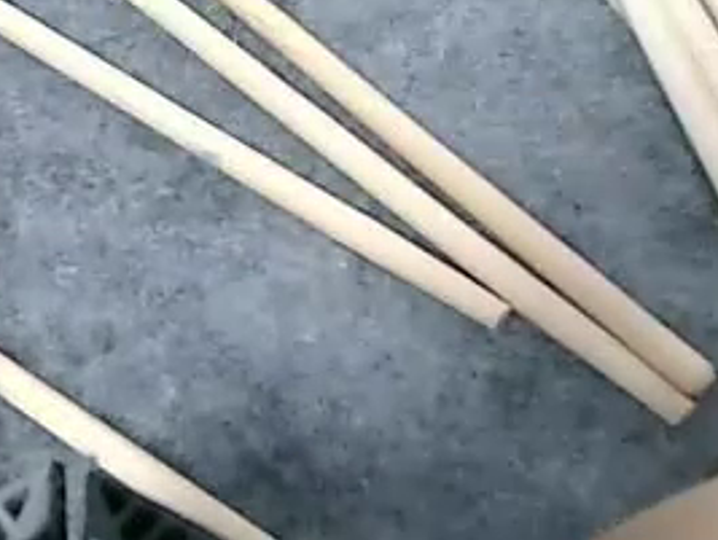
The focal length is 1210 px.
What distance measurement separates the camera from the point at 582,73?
0.207m

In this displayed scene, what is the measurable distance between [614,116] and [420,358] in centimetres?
5.2

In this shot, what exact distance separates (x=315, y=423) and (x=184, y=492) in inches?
0.87

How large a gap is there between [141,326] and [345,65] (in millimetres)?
58

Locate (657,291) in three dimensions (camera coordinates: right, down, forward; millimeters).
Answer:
(43, 3, 189)

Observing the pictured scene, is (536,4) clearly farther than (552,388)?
Yes

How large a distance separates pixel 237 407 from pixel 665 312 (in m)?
0.064

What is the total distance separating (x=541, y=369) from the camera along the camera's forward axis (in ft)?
0.603

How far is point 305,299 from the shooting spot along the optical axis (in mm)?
191

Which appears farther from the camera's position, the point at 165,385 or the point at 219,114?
the point at 219,114

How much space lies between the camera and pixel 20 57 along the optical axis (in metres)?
0.216

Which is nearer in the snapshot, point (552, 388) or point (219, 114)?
point (552, 388)

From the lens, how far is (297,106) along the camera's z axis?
0.674ft

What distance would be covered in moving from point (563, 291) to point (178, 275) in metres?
0.059

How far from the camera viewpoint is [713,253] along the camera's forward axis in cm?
19.1

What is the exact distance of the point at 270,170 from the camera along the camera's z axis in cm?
19.7

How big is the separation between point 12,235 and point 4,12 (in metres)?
0.046

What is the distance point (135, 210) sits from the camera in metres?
0.199

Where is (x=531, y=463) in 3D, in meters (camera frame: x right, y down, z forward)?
(0.024, 0.027, 0.178)

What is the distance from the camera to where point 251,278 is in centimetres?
19.3

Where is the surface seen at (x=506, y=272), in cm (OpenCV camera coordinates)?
(2.2, 0.0, 18.9)
